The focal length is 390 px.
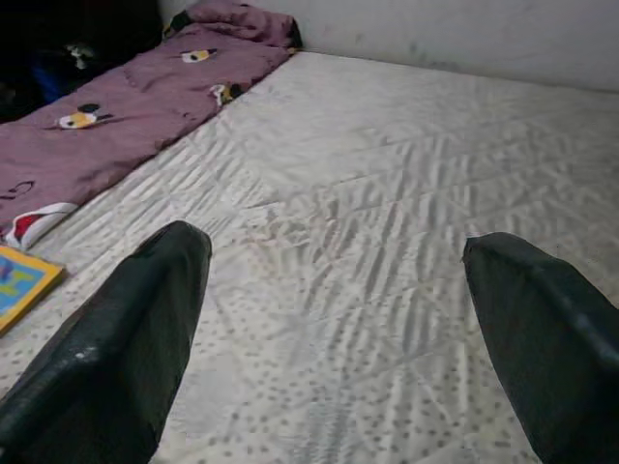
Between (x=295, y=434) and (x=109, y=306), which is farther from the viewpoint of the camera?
(x=295, y=434)

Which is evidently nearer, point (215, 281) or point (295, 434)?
point (295, 434)

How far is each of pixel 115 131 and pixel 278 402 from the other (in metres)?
0.74

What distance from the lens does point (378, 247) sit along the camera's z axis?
0.65m

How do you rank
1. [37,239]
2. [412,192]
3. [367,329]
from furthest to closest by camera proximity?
[412,192], [37,239], [367,329]

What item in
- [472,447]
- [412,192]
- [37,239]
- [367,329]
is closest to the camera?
[472,447]

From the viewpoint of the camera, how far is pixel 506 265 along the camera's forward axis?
83mm

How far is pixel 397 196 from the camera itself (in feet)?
2.49

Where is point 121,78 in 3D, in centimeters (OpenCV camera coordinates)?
(-53.4, -42.5, 112.3)

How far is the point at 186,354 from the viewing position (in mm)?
86

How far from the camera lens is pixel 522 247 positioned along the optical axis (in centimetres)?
8.5

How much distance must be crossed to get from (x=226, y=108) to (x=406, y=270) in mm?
677

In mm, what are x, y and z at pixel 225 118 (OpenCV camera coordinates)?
(-210, -277, 999)

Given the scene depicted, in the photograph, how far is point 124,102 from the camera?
1.02m

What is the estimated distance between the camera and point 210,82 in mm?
1096

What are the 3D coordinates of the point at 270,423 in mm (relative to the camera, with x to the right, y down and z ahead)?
(-42, 214, 433)

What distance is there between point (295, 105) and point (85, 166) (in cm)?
53.7

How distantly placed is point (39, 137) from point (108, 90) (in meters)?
0.27

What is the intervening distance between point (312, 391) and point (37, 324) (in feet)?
1.24

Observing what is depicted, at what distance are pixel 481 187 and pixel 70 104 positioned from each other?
101.2 cm

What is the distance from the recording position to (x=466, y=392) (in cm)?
46.5

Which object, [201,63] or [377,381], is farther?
[201,63]

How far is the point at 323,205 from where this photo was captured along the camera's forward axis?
73.4 centimetres
